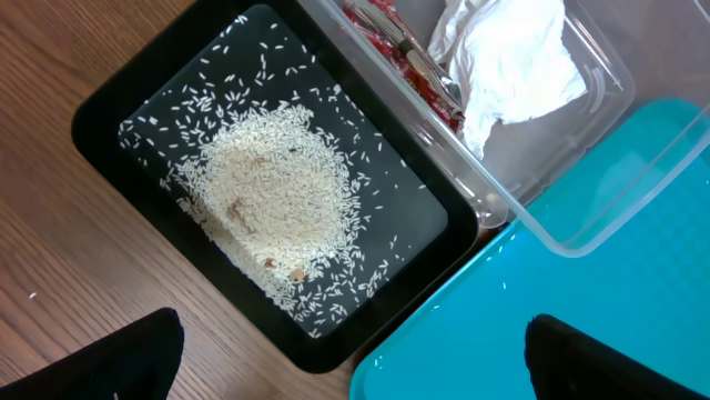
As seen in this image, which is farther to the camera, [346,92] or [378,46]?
[346,92]

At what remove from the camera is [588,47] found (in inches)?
12.27

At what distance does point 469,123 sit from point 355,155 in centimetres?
9.5

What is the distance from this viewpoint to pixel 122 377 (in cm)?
7.2

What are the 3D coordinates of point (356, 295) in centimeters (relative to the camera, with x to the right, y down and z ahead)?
(0.0, 8.4, 32.2)

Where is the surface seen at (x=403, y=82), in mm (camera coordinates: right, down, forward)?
(32, -81, 246)

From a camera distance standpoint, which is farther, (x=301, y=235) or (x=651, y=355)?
(x=651, y=355)

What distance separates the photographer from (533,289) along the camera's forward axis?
0.335 meters

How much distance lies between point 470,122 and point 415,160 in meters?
0.054

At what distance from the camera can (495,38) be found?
27.5cm

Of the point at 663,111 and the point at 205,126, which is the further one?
the point at 663,111

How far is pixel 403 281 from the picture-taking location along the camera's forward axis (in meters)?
0.318

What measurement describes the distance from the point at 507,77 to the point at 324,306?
0.808ft

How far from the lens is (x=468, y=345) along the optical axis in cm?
33.6

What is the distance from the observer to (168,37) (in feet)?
0.839

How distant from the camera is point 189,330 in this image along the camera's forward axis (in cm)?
31.6

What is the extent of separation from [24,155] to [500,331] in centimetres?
43.8

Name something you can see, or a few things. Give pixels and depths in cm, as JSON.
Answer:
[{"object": "red wrapper", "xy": [405, 61], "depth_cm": 26.0}, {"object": "black tray", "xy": [144, 100], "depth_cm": 28.9}]
